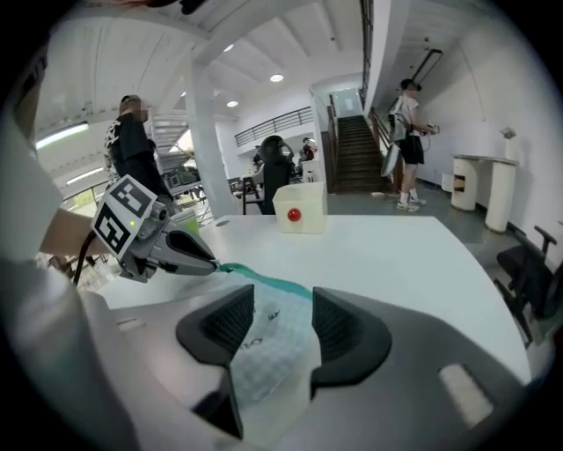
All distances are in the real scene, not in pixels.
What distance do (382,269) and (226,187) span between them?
1740mm

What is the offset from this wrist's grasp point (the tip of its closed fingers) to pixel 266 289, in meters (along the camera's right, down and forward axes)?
(-0.018, 0.038, 0.059)

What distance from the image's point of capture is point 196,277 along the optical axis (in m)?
0.221

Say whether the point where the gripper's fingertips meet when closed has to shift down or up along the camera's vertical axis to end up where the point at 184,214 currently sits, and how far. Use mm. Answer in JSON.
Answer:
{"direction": "up", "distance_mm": 74}

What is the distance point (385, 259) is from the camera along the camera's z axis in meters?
0.188

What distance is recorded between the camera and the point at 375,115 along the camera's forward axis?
9.238 ft

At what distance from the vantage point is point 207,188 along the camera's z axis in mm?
1453

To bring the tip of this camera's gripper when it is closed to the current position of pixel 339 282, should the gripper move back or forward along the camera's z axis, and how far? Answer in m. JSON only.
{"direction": "forward", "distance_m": 0.065}

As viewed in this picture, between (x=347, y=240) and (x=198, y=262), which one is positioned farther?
(x=347, y=240)

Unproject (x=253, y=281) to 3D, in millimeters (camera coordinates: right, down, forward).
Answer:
(-40, 79, 163)

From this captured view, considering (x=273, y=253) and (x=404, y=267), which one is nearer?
(x=404, y=267)

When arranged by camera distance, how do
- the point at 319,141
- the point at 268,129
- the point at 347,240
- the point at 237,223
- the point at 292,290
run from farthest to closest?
the point at 268,129
the point at 319,141
the point at 237,223
the point at 347,240
the point at 292,290

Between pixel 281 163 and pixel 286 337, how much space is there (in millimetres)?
799

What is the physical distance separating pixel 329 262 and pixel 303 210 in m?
0.127

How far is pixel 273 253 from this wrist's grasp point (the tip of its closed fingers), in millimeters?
164

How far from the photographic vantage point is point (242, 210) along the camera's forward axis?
2114 millimetres

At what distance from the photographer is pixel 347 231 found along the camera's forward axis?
0.301m

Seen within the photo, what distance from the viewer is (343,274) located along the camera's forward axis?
184 mm

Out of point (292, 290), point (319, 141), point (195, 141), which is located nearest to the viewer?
point (292, 290)

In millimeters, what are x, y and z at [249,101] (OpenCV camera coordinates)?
(-1504, -5150, 4418)

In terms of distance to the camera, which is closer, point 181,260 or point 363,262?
point 181,260

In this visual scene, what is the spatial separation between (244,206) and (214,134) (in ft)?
3.302

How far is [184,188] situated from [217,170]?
0.484m

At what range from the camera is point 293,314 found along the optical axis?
12.7 centimetres

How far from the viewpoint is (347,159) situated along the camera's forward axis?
3.139m

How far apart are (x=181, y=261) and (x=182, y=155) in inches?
79.64

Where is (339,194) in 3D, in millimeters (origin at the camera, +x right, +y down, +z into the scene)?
(1164, -585, 2662)
